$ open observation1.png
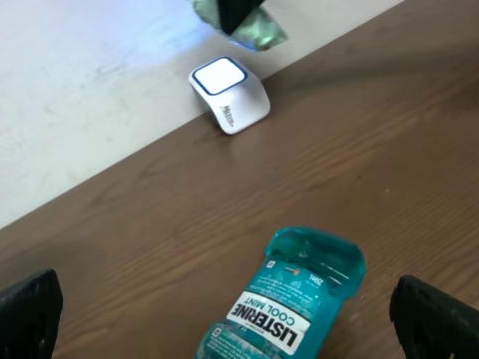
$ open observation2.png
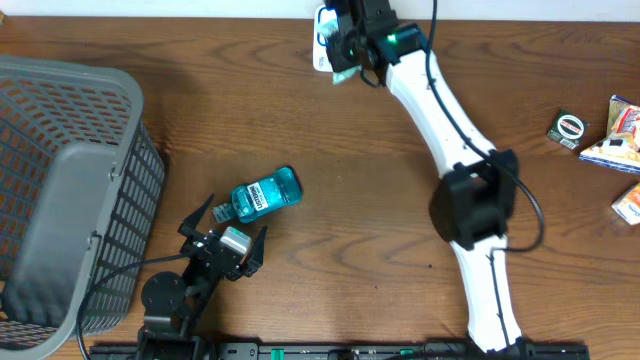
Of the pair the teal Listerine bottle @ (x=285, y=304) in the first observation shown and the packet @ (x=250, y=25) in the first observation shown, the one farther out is the packet.
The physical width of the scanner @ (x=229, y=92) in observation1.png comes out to 0.086 metres.
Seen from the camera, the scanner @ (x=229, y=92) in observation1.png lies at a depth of 0.489 metres.
